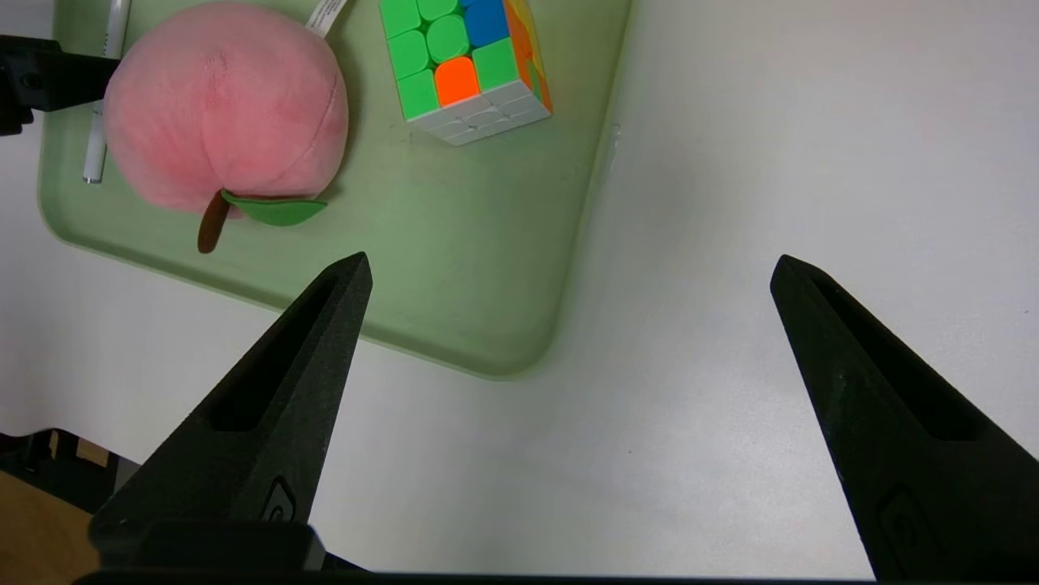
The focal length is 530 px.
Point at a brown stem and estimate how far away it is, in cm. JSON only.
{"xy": [211, 226], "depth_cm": 26.3}
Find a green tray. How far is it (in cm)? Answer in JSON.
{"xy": [463, 216], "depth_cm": 28.3}
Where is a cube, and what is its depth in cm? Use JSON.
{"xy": [467, 66], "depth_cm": 21.8}
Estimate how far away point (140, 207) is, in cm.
34.9
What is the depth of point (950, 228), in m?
0.223
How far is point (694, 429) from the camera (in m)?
0.257
